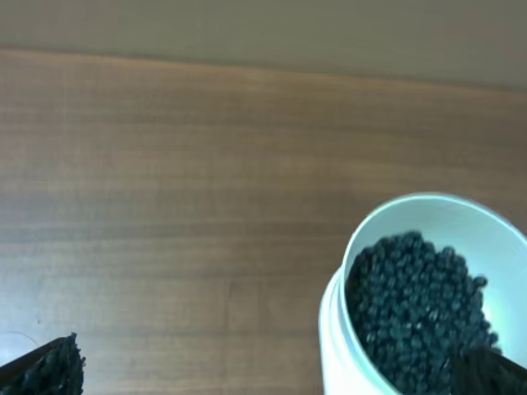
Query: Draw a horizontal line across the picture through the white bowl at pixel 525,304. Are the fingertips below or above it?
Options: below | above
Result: below
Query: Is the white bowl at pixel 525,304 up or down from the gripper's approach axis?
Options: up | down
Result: down
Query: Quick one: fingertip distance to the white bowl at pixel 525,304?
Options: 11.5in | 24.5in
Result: 11.5in
